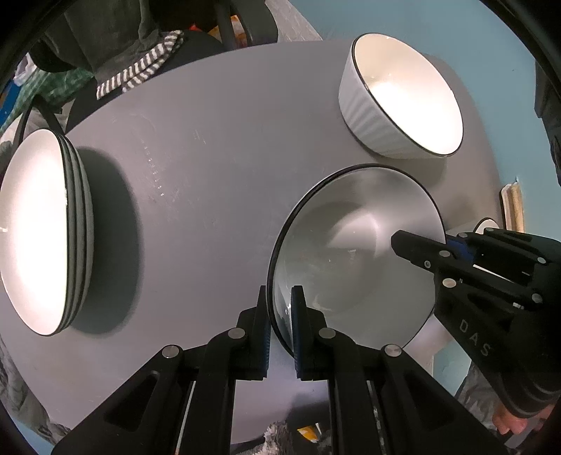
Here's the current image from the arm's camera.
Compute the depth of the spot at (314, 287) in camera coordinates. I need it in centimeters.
14.1
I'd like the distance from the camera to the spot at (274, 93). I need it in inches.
5.5
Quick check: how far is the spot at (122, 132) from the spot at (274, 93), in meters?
0.125
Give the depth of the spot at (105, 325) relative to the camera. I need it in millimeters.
126
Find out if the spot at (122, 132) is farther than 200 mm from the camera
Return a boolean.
False
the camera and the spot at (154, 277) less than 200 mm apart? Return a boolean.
True
